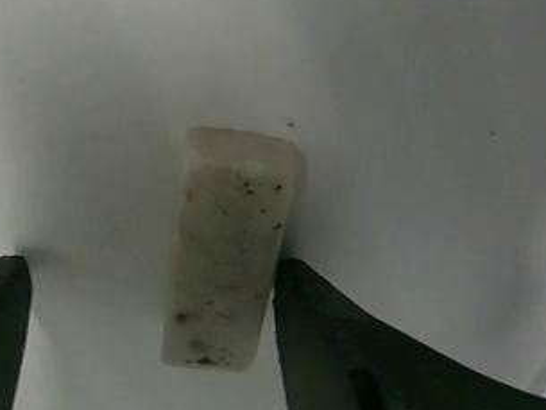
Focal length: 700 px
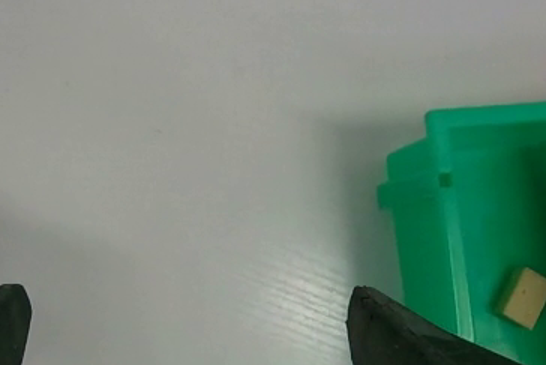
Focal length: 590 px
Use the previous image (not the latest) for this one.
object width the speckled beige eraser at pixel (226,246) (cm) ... 2.0
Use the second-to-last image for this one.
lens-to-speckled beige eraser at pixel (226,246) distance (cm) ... 13.5
